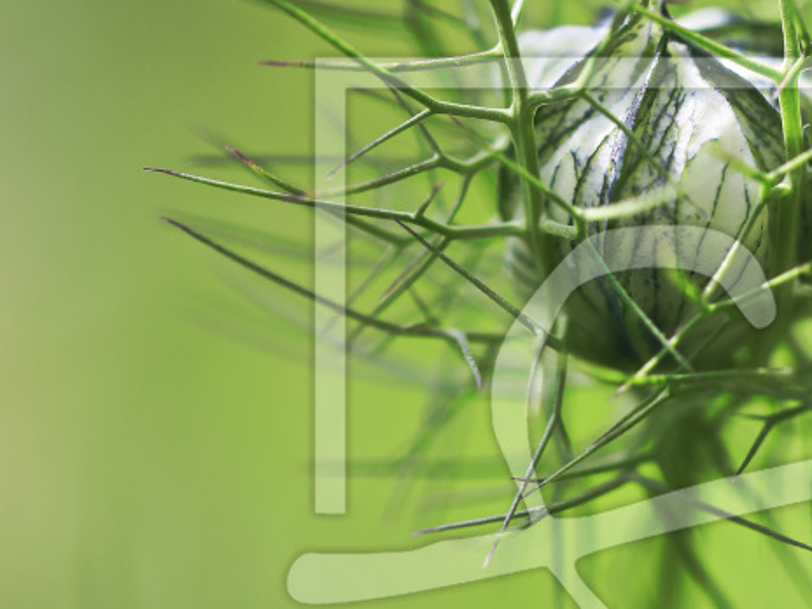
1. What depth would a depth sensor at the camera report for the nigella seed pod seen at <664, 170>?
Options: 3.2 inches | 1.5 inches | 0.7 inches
3.2 inches
